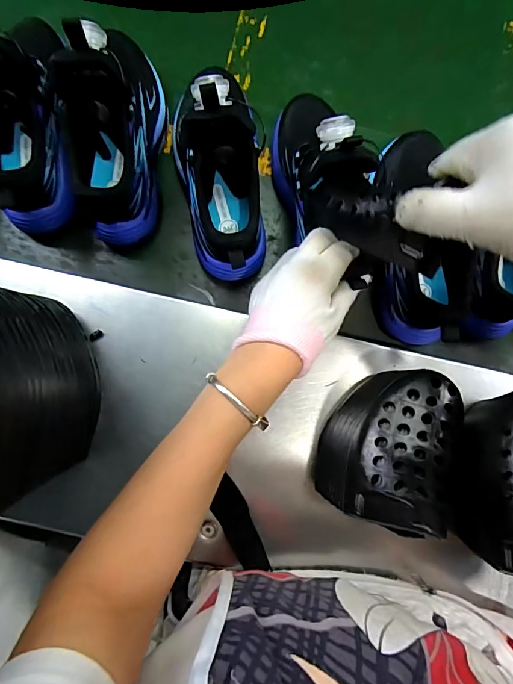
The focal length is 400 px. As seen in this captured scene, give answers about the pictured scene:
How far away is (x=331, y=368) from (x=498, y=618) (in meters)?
0.25

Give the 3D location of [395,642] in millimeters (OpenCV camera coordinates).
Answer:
(80, 172, 228)

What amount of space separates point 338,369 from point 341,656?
23.2cm

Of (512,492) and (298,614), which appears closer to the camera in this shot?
(298,614)

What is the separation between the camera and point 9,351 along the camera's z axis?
10.08 inches

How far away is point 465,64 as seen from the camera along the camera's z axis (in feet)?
1.52

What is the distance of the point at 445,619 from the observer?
32.1 centimetres

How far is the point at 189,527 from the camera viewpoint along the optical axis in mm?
283

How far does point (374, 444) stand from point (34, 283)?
14.08 inches

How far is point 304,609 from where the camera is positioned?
238 mm

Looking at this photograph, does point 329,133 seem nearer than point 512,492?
No

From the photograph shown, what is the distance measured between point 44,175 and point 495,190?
36.9 cm

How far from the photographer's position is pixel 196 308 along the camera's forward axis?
1.302ft

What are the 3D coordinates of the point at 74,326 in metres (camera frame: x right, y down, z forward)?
(-0.166, -0.015, 0.365)

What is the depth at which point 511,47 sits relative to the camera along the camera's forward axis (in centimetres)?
45.7

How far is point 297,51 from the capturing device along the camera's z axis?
1.500ft

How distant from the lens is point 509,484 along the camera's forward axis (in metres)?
0.26

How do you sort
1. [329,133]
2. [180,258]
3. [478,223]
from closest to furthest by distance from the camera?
[478,223] → [329,133] → [180,258]

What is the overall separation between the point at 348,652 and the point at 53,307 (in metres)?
0.33

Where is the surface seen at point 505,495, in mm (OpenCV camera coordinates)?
(163, 100, 262)

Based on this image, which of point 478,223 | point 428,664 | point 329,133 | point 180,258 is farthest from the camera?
point 180,258

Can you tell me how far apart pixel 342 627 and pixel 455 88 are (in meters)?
0.54
